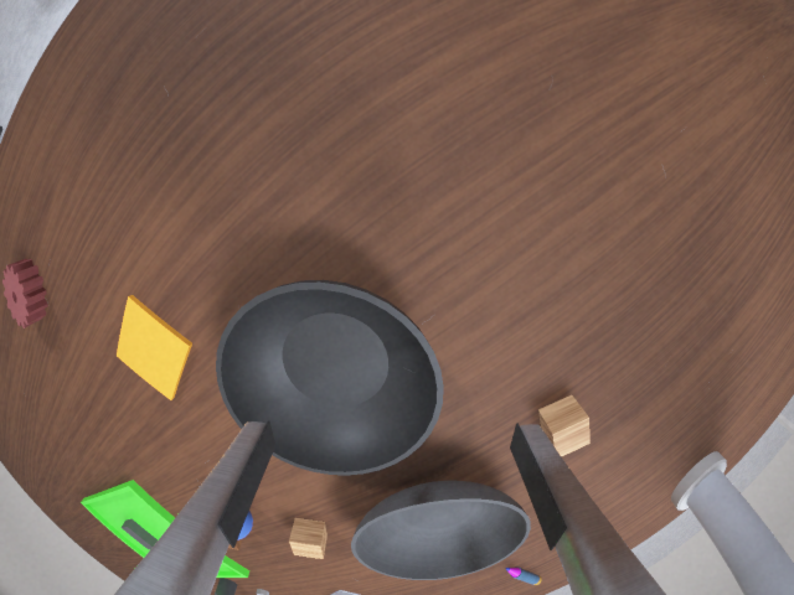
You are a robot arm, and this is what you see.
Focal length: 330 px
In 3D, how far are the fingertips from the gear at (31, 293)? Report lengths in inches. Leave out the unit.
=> 12.3
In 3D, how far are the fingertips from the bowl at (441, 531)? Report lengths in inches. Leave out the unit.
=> 8.9
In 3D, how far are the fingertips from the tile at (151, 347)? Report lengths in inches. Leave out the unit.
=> 7.3
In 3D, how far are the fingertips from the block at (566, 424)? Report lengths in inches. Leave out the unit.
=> 5.6
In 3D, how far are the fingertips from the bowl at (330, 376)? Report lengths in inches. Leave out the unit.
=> 4.1
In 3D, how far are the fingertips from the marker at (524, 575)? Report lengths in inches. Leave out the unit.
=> 14.7
